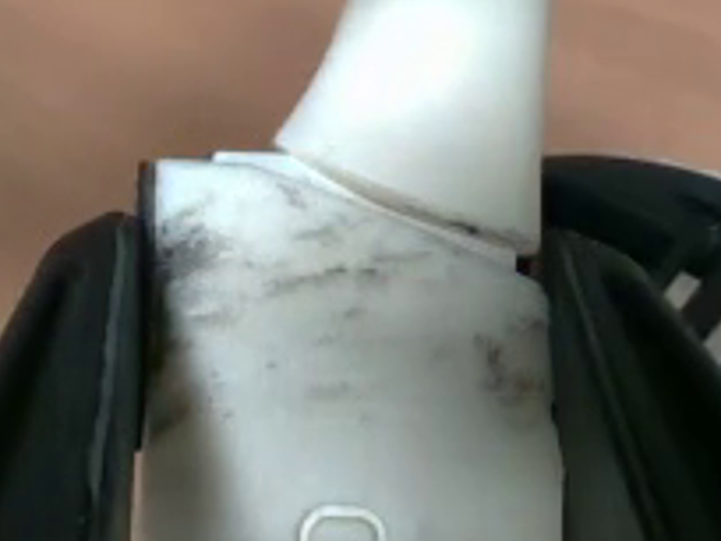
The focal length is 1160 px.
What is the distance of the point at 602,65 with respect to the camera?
65.5cm

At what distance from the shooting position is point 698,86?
2.132 feet

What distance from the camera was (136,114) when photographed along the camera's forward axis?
2.129 ft

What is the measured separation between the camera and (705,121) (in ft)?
2.067

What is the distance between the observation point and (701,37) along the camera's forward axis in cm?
68.2

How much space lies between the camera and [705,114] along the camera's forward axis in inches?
24.90

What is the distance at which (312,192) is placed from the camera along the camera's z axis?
0.150 m

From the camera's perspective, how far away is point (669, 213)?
11.91 inches

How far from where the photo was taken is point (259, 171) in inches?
5.93
